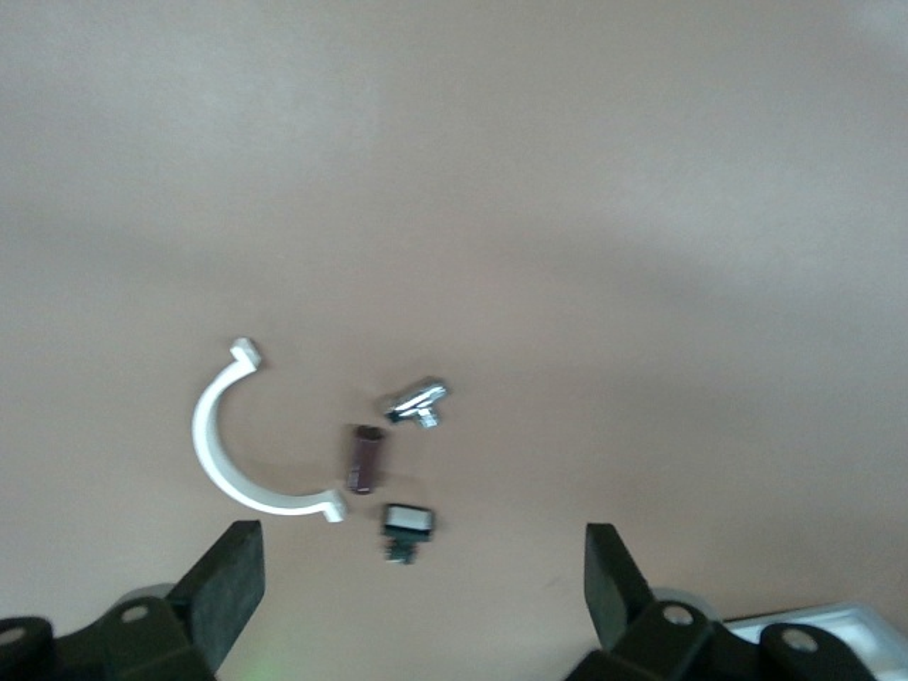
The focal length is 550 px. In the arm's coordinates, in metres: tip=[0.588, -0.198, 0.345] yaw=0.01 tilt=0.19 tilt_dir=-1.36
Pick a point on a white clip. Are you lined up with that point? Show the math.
White clip: at (216, 461)
Spot straight below the gripper: (432, 312)
Error right in the image ≈ -0.210 m
Error up in the image ≈ -0.139 m
Image right, in the arm's axes = (cos(yaw), sin(yaw)) = (cos(0.01), sin(0.01)) = (1.000, 0.010)
Image up, in the arm's axes = (-sin(yaw), cos(yaw)) = (-0.010, 1.000)
Move = error right × image right + error up × image up = -0.210 × (1.000, 0.010) + (-0.139) × (-0.010, 1.000) = (-0.209, -0.141) m
Goal = tip + move = (0.588, -0.198) + (-0.209, -0.141) = (0.379, -0.339) m
Distance to move = √((-0.209)² + (-0.141)²) = 0.252 m
Lined up (within 0.02 m)? 0.252 ≥ 0.02, so no
